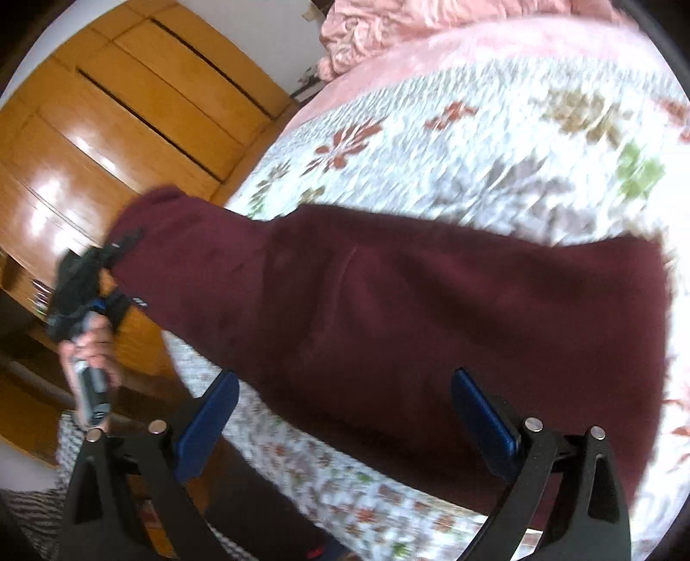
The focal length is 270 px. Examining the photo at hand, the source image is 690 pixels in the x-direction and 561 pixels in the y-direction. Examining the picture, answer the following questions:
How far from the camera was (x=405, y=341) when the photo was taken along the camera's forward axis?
0.168m

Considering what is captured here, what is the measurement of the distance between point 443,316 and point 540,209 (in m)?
0.131

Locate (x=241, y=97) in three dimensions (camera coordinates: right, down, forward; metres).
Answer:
(-0.831, -1.568, 1.566)

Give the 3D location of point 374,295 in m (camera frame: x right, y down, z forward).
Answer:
(0.022, 0.002, 0.200)

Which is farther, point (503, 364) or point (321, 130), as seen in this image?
point (321, 130)

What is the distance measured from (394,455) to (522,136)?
12.74 inches

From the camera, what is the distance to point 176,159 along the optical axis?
1333 millimetres

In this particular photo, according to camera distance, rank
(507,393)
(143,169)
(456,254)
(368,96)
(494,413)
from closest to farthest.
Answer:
1. (494,413)
2. (507,393)
3. (456,254)
4. (368,96)
5. (143,169)

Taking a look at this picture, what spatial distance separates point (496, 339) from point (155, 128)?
2.030 metres

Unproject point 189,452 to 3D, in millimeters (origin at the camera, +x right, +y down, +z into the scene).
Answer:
(-50, 52, 63)

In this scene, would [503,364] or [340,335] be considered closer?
[503,364]

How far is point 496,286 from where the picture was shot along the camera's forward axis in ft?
0.485

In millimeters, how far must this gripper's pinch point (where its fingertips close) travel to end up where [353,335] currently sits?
61

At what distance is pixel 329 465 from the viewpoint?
0.171 meters

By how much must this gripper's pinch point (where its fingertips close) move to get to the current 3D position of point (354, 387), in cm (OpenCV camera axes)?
(0.5, 2.7, 4.1)

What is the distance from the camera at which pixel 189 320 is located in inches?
9.23

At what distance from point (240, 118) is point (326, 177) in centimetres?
186.6

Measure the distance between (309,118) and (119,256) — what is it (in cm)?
73.5

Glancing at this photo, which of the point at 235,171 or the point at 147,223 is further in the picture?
the point at 235,171

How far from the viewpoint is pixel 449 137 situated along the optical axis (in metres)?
0.275

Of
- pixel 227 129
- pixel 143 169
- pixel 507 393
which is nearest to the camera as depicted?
pixel 507 393

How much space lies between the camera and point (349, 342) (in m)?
0.189

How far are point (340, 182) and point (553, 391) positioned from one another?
364mm

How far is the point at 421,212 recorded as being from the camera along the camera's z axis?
0.252 metres

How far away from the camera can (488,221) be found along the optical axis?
0.648 feet

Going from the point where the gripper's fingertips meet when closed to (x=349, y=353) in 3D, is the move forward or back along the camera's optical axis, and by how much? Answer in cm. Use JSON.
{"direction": "forward", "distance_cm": 5.5}

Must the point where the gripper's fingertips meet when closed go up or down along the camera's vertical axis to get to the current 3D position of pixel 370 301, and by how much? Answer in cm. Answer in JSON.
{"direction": "up", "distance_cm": 3.0}
